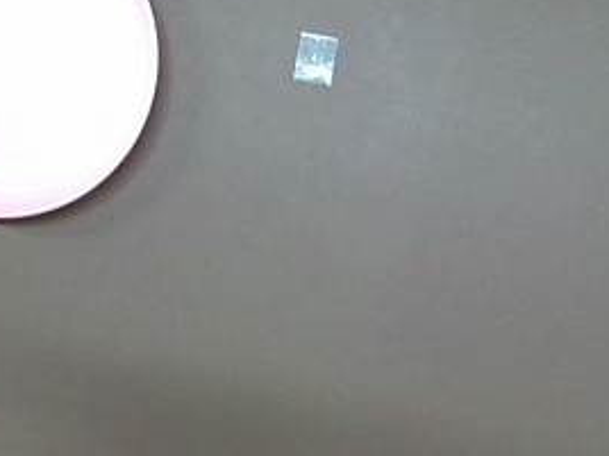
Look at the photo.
How far from the camera would you say pixel <530, 205> is?
Answer:
It's roughly 57.1 cm from the lens.
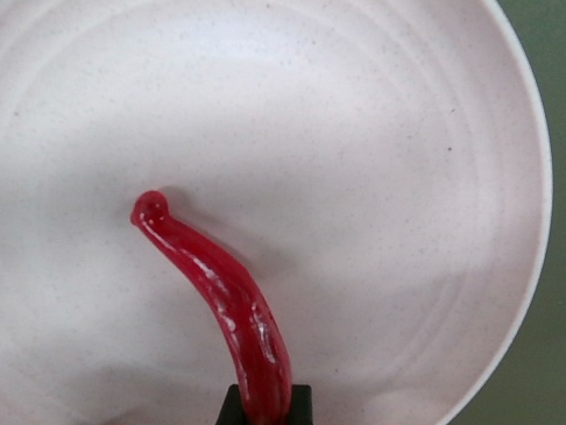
How far from the camera would you say pixel <501, 163> is?
Answer:
It's roughly 14.4 cm from the lens.
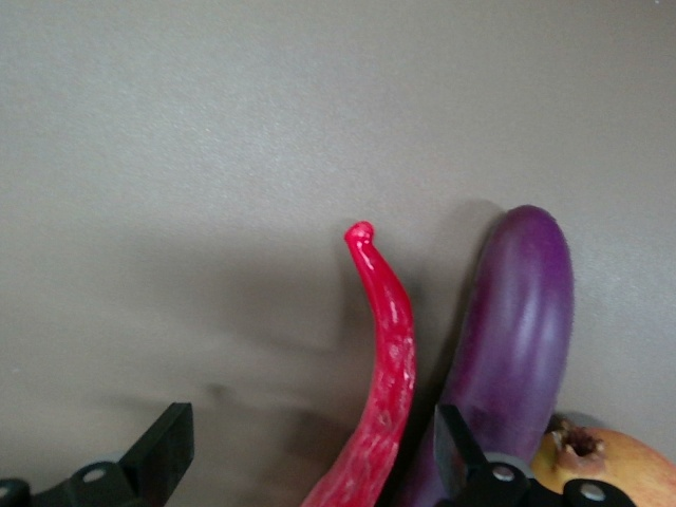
How far from the camera would you say pixel <43, 312> is?
Answer:
It's roughly 16.2 cm from the lens.
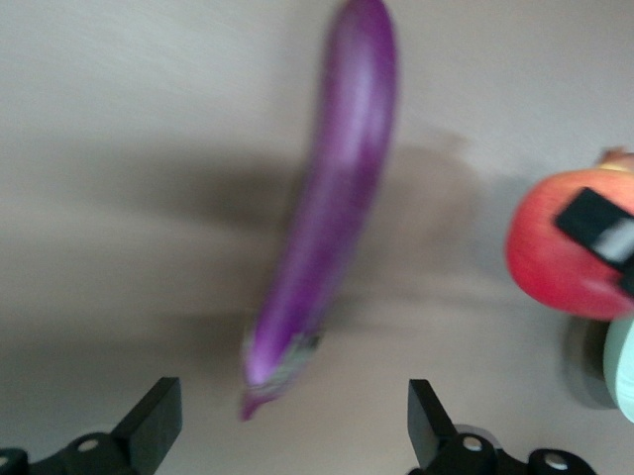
How far from the camera would you say pixel <439, 78> is?
Answer:
It's roughly 22.5 cm from the lens.
